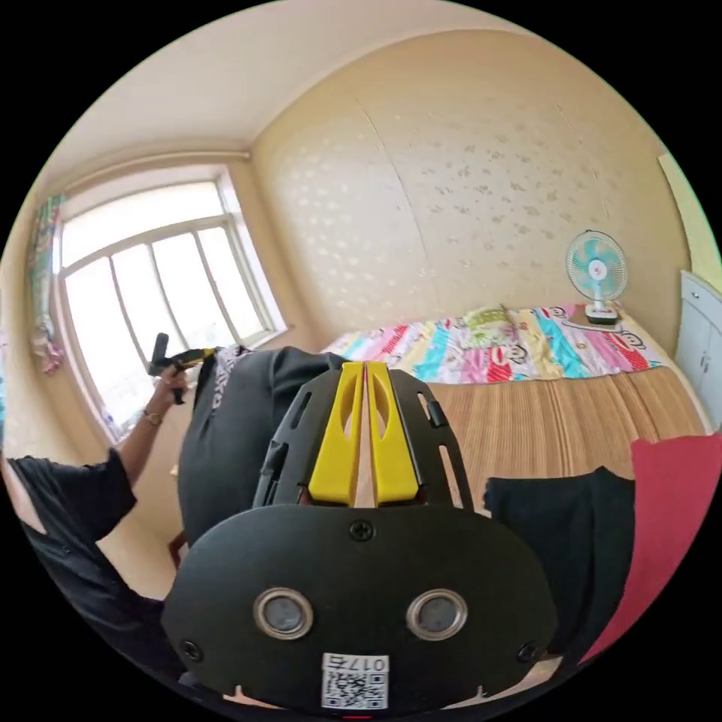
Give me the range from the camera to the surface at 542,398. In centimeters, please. Approx. 64.4 centimeters.
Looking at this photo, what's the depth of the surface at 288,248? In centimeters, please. Approx. 200.9 centimeters.
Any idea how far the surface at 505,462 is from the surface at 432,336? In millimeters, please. Approx. 1080 millimeters.
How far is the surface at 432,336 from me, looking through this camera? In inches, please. Approx. 57.7 inches.
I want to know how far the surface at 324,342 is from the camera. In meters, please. Approx. 2.414 meters.
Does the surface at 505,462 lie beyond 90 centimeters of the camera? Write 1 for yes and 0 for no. 0
